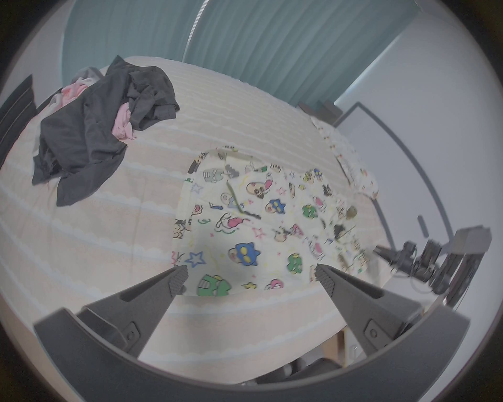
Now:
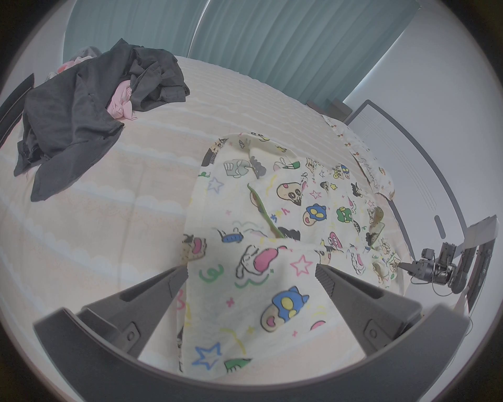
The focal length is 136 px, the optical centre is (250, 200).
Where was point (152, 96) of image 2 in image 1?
[148, 116]
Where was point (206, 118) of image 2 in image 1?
[192, 135]
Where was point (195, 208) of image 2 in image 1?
[181, 209]
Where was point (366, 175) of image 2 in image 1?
[347, 176]
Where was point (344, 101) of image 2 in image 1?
[335, 103]
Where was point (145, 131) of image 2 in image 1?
[144, 150]
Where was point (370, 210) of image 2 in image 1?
[339, 208]
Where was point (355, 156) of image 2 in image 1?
[338, 158]
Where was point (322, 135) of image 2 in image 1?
[305, 138]
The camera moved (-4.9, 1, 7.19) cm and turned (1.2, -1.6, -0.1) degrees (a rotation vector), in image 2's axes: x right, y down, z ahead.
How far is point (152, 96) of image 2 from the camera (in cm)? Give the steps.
Same point in image 1: (148, 116)
Lens distortion: too large to triangulate
Depth ≈ 21.0 cm
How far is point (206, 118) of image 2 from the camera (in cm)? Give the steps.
Same point in image 1: (192, 135)
Lens distortion: too large to triangulate
Depth ≈ 25.9 cm
